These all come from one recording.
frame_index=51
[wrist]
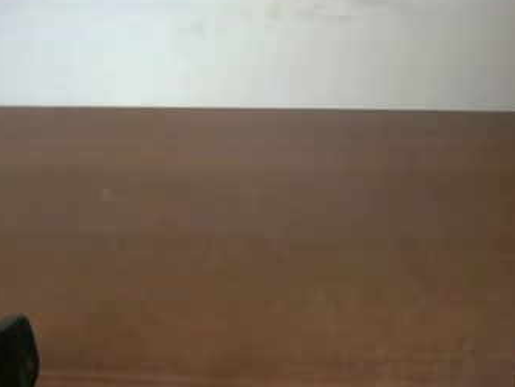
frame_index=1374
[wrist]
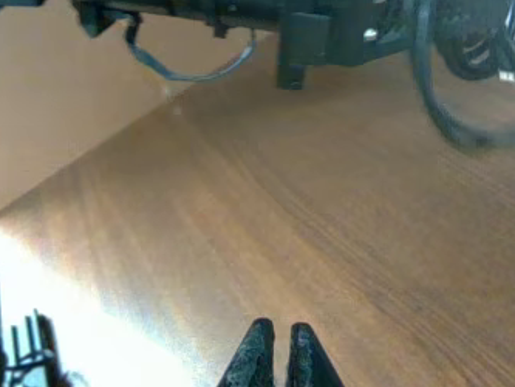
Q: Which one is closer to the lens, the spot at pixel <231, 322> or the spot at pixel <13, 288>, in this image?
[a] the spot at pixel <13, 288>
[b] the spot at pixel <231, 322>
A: b
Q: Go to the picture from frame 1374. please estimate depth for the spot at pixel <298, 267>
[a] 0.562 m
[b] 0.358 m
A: a
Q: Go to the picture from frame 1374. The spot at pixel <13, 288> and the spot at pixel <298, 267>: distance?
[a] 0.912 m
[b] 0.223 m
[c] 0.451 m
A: c
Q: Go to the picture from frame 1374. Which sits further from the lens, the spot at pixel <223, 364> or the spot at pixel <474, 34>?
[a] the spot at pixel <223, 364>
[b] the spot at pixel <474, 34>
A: a
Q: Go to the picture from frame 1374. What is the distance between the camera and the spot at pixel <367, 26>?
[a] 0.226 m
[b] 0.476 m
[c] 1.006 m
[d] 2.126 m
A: a
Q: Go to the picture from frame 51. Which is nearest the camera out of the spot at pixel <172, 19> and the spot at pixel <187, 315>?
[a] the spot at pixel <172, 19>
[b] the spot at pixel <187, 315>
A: b
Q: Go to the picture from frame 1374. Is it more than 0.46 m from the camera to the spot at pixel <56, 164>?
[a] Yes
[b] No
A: a
